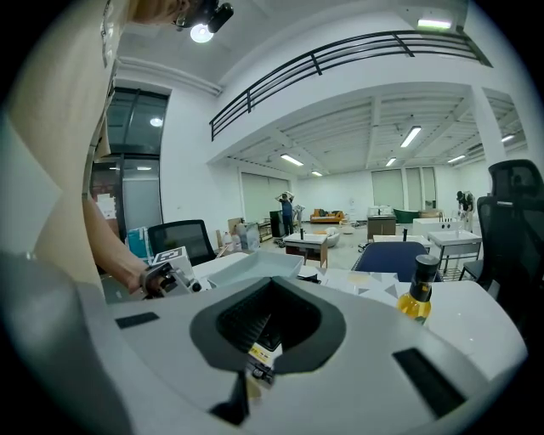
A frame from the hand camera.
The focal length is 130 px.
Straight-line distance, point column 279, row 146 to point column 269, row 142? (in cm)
36cm
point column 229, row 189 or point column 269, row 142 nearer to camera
Point column 269, row 142
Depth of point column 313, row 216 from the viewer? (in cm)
533cm
